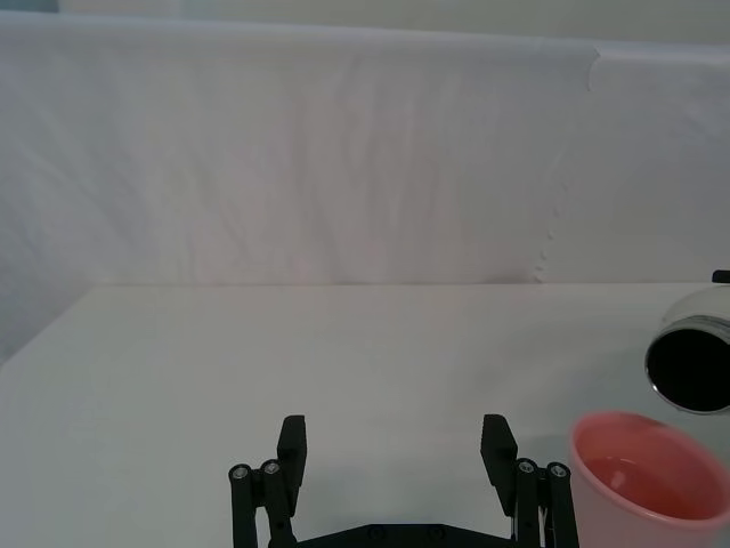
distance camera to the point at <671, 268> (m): 0.667
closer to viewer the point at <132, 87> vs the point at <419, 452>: point at <419, 452>
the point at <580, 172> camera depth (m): 0.586
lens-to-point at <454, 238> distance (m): 0.612
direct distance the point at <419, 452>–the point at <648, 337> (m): 0.349
